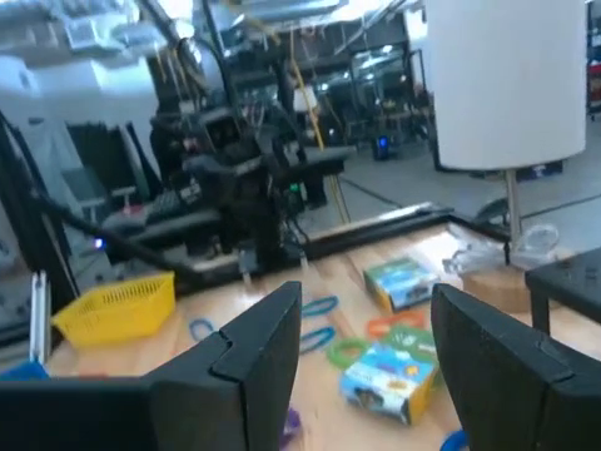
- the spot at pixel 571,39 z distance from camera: 0.360 m
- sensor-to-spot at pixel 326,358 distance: 0.453 m
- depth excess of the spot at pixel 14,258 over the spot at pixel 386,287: 0.216 m
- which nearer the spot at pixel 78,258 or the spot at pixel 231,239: The spot at pixel 78,258
